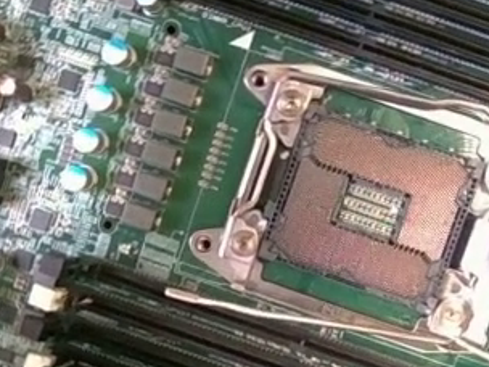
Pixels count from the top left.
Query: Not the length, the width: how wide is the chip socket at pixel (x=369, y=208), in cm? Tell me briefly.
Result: The real-world width of the chip socket at pixel (x=369, y=208) is close to 6.1cm.
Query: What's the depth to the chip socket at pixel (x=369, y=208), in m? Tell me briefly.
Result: The distance between the lens and the chip socket at pixel (x=369, y=208) is 0.205m.
